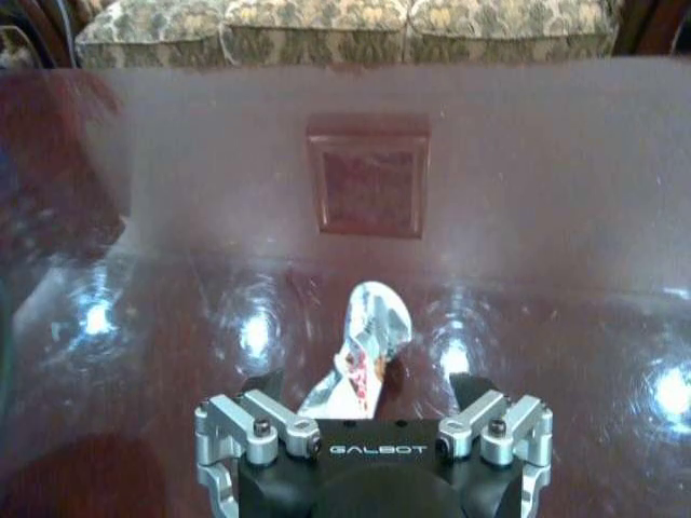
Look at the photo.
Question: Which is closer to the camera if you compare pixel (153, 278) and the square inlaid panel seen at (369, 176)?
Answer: pixel (153, 278)

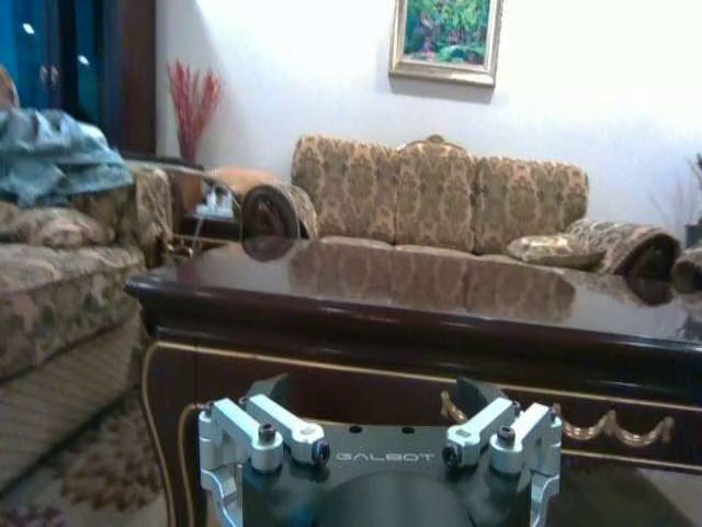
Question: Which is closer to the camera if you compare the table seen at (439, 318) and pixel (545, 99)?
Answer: table seen at (439, 318)

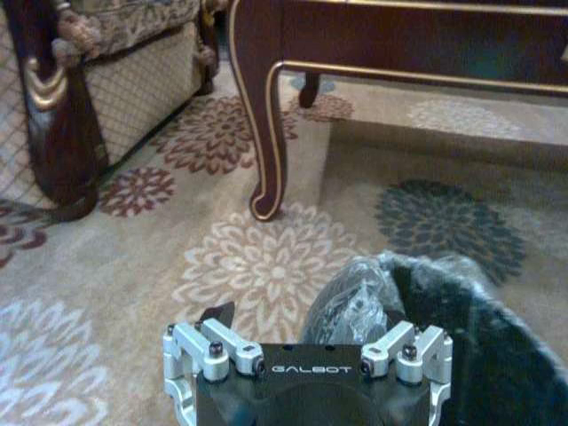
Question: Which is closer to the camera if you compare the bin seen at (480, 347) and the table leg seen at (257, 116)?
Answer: bin

